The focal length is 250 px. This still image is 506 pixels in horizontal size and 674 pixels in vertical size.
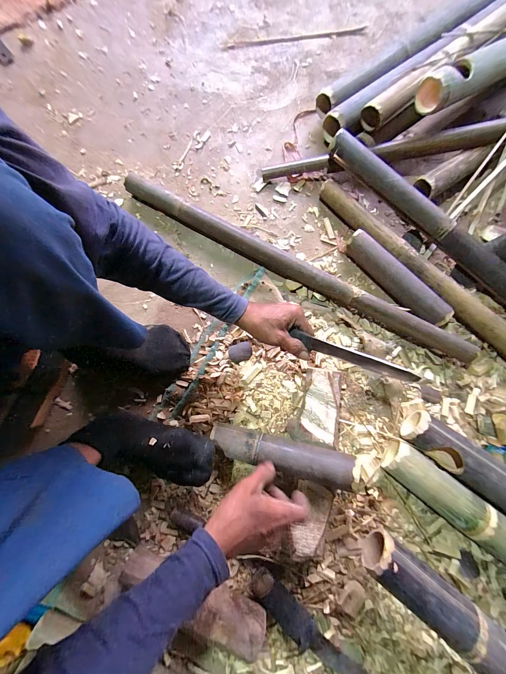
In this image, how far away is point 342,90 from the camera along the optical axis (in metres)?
0.577

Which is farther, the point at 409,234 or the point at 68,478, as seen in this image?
the point at 409,234

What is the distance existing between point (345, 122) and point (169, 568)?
0.883m

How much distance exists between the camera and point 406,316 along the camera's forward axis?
1.653ft

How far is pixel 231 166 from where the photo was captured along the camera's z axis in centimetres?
62.6

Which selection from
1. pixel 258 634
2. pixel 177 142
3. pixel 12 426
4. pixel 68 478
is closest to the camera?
pixel 68 478

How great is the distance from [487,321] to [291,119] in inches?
26.99

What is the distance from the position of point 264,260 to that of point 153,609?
56.2 cm

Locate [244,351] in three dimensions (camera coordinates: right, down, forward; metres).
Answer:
(-0.017, 0.030, 0.534)

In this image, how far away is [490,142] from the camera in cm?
54.8

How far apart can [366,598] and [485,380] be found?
0.484m

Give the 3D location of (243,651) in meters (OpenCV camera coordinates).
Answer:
(-0.014, 0.482, 0.392)

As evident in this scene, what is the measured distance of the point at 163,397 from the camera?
52.0 cm

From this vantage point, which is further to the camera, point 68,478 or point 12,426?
point 12,426

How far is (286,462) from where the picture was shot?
42.9cm

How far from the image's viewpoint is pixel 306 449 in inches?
17.14

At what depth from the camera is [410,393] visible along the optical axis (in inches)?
20.20

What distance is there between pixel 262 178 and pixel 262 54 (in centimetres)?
41.5

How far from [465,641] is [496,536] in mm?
151

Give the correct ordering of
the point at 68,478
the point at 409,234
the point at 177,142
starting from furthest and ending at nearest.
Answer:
the point at 177,142, the point at 409,234, the point at 68,478

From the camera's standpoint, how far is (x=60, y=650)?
9.69 inches

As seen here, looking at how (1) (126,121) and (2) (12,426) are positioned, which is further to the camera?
(1) (126,121)

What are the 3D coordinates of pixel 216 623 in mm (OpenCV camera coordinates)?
(-56, 448, 400)
